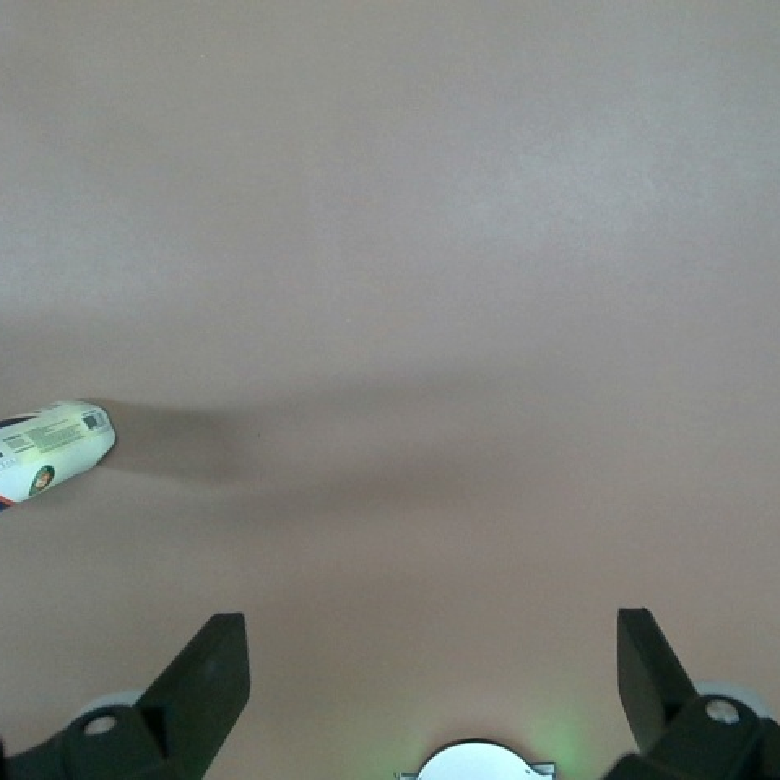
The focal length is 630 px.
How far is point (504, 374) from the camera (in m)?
0.640
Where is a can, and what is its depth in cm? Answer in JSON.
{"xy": [33, 452], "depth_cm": 53.8}
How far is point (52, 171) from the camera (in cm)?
61.0
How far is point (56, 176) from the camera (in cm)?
61.1
